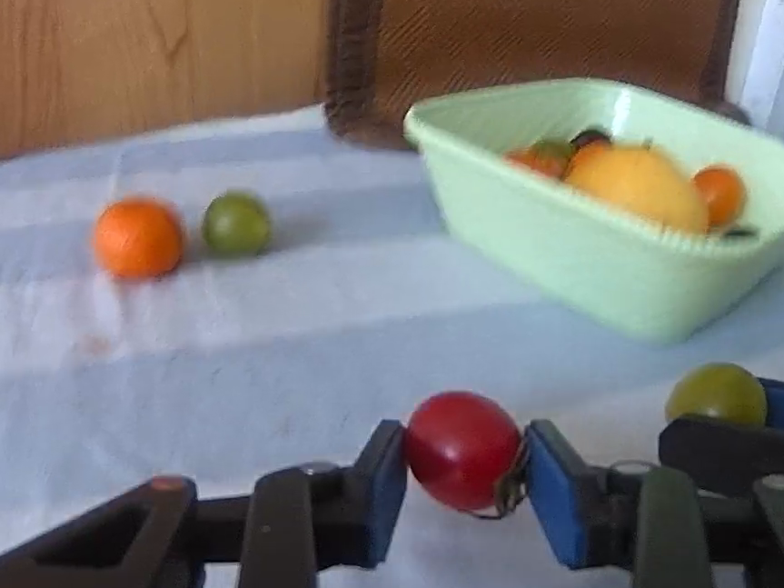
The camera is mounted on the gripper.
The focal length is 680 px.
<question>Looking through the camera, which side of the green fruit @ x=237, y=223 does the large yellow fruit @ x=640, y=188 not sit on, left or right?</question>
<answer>left</answer>
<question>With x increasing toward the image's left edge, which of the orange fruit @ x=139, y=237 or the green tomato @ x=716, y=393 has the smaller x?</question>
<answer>the green tomato</answer>
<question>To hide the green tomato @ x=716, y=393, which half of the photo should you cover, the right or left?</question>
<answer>right</answer>
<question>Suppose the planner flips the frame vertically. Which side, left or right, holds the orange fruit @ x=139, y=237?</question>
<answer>left</answer>
